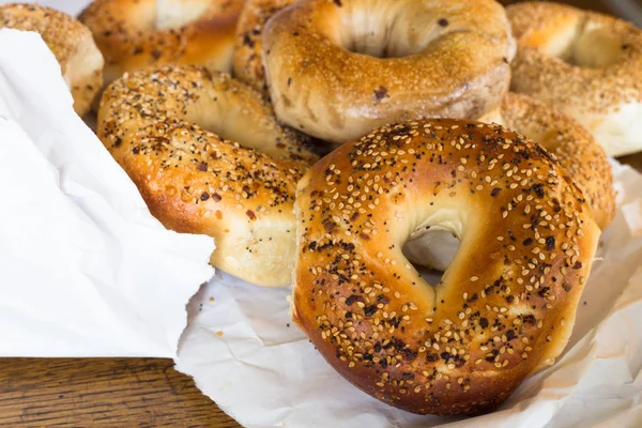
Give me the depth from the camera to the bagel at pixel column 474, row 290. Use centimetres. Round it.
31
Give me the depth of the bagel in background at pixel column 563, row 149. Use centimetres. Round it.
39
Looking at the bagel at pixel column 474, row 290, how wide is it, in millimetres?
106
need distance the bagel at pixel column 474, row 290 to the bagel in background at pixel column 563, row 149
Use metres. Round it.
0.11
